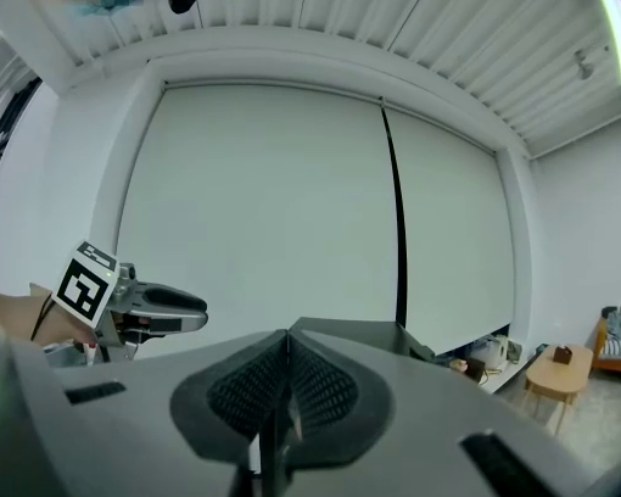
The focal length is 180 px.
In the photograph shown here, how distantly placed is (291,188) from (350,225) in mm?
413

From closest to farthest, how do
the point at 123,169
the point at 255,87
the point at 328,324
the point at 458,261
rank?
the point at 328,324 → the point at 123,169 → the point at 255,87 → the point at 458,261

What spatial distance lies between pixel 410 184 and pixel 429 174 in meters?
0.257

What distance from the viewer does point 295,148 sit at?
3.499 feet

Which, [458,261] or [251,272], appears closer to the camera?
[251,272]

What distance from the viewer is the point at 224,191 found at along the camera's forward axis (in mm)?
942

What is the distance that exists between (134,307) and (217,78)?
5.394 ft

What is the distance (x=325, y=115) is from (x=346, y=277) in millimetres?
1127

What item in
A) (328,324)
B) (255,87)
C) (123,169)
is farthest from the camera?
(255,87)

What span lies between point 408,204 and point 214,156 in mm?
1304

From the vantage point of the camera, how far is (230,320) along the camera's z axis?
2.918 ft

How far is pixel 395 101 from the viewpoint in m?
1.259

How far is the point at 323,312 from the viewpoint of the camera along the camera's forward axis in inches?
40.01

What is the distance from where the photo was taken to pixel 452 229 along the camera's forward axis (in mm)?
1292

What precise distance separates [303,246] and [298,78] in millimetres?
1258

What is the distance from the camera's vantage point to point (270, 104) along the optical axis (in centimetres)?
106.3

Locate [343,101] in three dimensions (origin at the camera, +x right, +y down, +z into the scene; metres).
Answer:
(0.289, -1.139, 1.205)

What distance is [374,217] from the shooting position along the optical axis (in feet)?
3.758

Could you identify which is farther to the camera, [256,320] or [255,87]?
[255,87]

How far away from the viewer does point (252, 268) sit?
94.4cm

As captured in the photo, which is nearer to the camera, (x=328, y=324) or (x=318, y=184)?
(x=328, y=324)

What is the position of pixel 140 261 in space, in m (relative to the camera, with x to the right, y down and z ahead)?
(-0.953, 0.083, 0.790)

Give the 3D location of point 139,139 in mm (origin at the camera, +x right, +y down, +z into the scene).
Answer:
(-1142, -741, 816)
